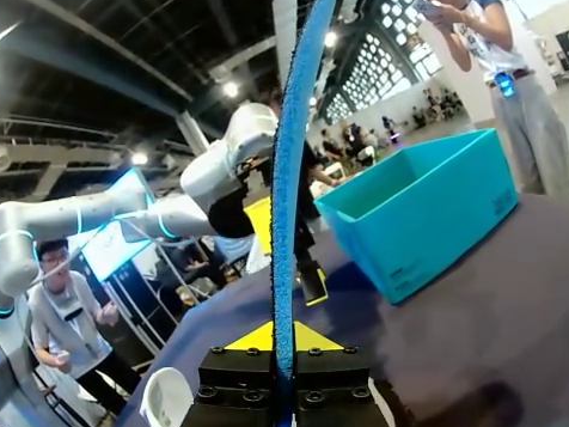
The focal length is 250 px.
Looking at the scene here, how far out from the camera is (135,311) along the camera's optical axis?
2.40 meters

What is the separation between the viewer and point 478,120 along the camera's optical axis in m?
4.31

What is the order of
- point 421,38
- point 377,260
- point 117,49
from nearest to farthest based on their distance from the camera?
point 377,260 < point 117,49 < point 421,38

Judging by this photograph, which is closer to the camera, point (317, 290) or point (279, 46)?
point (317, 290)

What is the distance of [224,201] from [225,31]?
20.655 ft

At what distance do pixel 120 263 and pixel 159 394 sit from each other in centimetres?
241.8

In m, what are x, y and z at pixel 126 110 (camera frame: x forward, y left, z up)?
(4.903, 3.846, 2.583)

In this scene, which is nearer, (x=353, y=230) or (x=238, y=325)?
(x=353, y=230)

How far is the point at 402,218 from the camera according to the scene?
293mm

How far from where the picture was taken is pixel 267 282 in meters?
0.73

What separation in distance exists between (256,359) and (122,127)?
23.426 ft

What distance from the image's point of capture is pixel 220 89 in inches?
250.80

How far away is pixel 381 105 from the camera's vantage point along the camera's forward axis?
6.88 meters

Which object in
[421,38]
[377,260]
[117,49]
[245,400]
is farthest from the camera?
[421,38]

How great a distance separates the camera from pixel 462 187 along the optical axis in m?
0.29

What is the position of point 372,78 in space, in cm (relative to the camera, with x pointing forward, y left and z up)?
(690.8, -278.5, 438.1)

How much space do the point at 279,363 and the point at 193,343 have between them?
2.089 feet

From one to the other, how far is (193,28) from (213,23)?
469 millimetres

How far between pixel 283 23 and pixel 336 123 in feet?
11.59

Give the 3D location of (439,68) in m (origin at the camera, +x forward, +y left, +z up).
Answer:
(4.942, -4.063, 3.933)

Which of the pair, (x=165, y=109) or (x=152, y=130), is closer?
(x=165, y=109)

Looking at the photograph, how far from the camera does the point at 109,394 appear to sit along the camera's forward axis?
39.82 inches

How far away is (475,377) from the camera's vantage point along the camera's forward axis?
0.449ft
